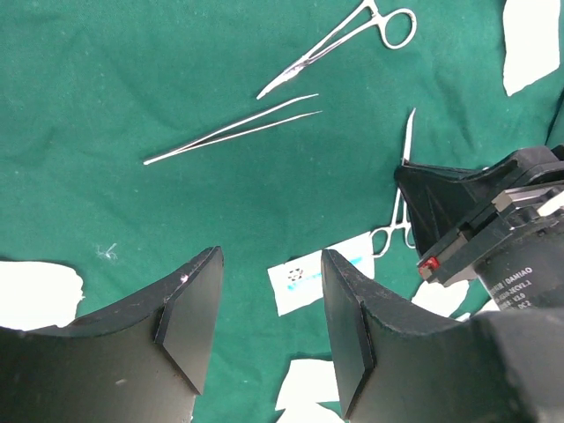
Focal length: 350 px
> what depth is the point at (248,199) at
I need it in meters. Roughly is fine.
0.25 meters
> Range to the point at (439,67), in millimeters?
257 millimeters
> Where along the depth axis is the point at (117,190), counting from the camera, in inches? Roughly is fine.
8 inches
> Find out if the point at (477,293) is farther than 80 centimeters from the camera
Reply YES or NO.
NO
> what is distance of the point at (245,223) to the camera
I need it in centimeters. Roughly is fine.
25 centimeters
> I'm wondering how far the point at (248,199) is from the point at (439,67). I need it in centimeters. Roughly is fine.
17 centimeters
